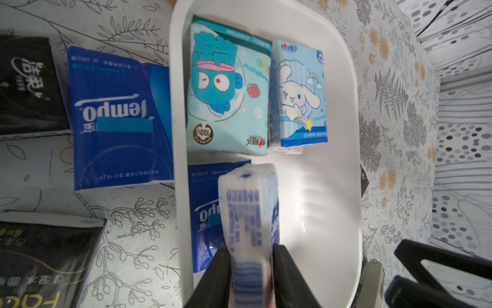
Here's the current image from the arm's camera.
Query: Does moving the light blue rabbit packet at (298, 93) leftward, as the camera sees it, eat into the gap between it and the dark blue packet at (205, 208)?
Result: Yes
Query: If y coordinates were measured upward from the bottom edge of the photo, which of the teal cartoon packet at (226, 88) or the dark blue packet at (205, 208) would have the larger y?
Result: The teal cartoon packet
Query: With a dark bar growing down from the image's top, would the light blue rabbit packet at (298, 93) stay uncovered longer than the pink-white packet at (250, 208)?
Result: No
